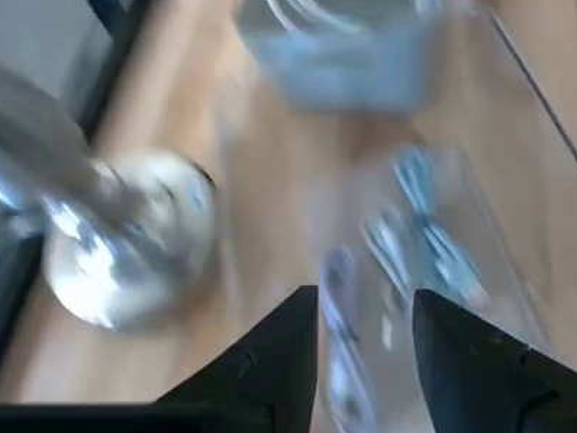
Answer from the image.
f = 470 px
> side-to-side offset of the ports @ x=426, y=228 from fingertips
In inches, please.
2 in to the right
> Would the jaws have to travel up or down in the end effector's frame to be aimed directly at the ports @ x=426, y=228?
down
